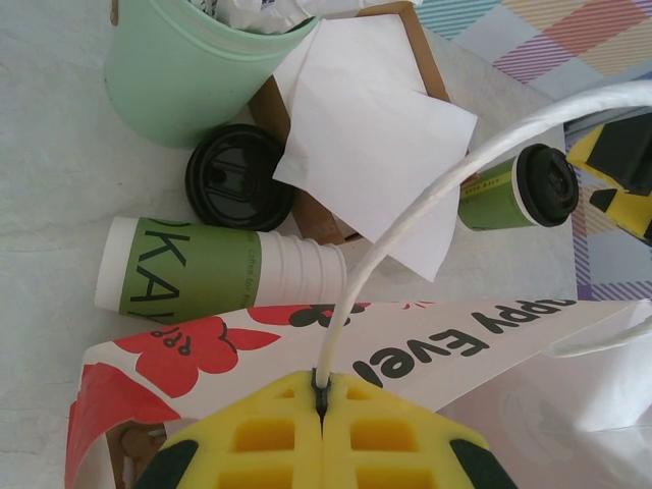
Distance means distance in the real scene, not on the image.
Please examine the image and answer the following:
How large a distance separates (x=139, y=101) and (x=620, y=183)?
1.207 ft

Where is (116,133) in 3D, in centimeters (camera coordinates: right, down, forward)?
(-15.7, -8.6, 30.7)

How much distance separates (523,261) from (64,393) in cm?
55.0

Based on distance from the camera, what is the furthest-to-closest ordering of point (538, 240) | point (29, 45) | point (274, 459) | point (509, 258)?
point (538, 240) > point (509, 258) > point (29, 45) > point (274, 459)

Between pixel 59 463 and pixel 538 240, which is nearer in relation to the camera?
pixel 59 463

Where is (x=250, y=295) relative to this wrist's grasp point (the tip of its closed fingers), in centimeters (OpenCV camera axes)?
(-4.6, -0.3, 16.6)

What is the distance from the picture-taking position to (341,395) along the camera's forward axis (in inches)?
3.11

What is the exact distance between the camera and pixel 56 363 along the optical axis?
0.265m

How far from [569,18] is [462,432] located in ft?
2.041

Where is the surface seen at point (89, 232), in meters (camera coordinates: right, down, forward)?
(-0.167, -0.009, 0.287)

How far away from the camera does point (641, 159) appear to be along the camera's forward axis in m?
0.302

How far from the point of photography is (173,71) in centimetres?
23.6

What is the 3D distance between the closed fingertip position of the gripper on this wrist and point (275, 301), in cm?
17.5

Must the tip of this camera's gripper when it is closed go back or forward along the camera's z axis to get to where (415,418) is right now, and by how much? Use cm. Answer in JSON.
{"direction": "back", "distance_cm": 2.2}

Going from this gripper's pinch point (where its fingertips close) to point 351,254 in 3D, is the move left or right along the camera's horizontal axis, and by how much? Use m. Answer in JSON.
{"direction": "right", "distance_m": 0.031}

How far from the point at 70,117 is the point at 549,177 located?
0.429 m

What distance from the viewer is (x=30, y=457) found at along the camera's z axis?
0.250m

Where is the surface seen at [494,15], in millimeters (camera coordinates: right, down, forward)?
(222, -293, 503)

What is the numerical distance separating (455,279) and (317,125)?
26.0cm

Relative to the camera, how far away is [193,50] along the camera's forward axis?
21.4 cm

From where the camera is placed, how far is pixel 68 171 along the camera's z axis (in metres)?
0.286

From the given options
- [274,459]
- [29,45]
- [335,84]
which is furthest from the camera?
[335,84]

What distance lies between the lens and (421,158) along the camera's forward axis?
1.348ft

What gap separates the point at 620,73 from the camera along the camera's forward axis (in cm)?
61.1

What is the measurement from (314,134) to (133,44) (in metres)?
0.147

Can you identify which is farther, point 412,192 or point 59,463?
point 412,192

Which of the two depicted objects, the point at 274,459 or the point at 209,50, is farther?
the point at 209,50
